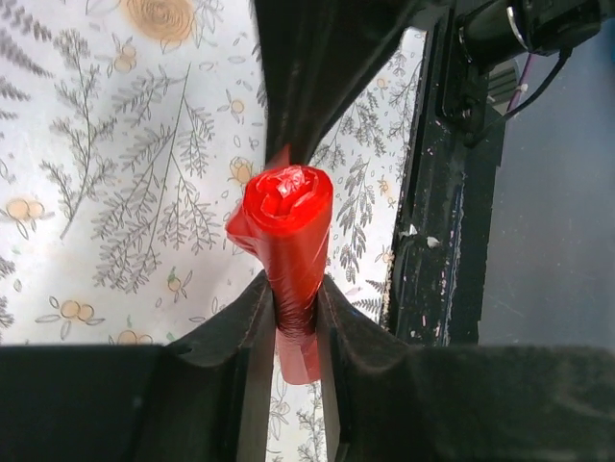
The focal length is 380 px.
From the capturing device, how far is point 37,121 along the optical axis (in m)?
0.208

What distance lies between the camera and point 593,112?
1.888ft

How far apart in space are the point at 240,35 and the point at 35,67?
0.135 metres

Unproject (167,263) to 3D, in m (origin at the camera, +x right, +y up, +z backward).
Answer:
(-0.084, -0.018, -0.240)

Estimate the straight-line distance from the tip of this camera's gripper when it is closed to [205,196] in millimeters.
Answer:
130

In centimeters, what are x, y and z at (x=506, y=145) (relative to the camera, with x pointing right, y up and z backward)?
(24.8, 10.6, -44.8)

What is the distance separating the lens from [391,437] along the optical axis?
0.040 meters

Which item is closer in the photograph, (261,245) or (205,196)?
(261,245)

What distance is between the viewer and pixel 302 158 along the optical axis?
5.13 inches

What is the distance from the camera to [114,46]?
0.757ft

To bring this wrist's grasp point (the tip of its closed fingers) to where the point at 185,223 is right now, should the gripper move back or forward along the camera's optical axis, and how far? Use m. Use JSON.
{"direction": "forward", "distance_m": 0.098}

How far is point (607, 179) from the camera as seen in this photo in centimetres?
58.5

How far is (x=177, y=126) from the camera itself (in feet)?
0.813

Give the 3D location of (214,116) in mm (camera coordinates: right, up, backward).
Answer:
(-59, 82, -262)

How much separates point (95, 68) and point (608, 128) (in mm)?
727

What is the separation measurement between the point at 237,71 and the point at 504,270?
358 millimetres

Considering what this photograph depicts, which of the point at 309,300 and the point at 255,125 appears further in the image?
the point at 255,125

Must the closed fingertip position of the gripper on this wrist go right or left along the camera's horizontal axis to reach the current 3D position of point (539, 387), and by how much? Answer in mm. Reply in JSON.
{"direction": "right", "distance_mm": 22}

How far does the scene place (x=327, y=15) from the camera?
94 mm

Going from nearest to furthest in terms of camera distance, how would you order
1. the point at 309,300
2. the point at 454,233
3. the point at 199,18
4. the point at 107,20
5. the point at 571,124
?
the point at 309,300, the point at 107,20, the point at 199,18, the point at 454,233, the point at 571,124

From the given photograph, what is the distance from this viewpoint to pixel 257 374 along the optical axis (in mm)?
72

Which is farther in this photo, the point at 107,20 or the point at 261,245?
the point at 107,20

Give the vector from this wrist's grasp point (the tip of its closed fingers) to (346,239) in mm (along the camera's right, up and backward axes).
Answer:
(40, 14, -165)

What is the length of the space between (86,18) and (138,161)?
0.089 metres

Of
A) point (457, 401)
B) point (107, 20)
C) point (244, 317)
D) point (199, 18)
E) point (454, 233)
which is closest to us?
point (457, 401)

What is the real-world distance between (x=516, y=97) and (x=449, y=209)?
0.200 meters

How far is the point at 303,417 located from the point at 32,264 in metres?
0.208
